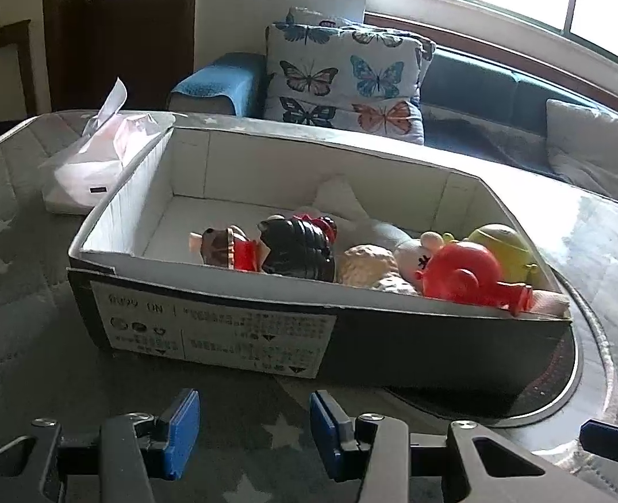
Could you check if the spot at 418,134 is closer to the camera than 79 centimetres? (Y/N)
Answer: N.
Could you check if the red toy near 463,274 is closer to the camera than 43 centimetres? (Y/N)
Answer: Y.
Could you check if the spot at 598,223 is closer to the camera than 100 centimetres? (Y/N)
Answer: Y.
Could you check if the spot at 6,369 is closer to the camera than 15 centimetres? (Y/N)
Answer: N.
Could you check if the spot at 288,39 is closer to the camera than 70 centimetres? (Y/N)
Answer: N.
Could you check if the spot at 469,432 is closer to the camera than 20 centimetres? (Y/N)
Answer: Y.
